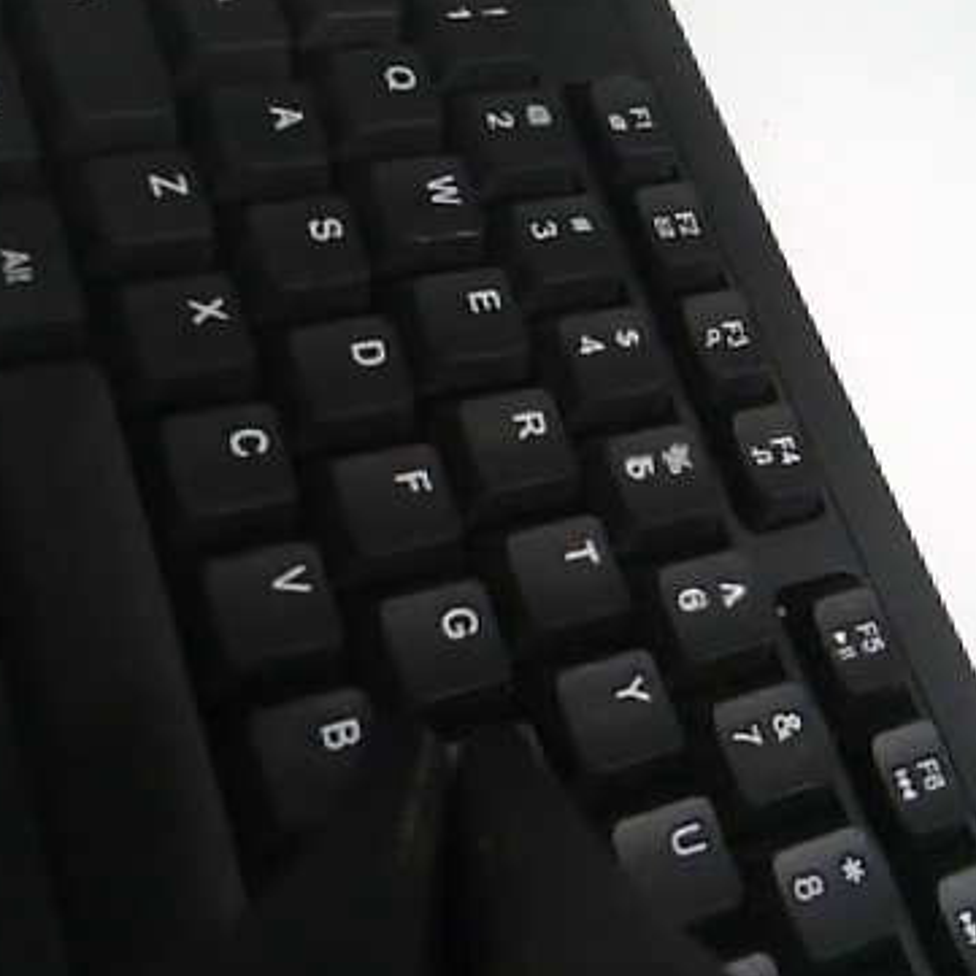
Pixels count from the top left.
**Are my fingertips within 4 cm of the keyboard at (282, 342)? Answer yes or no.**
No.

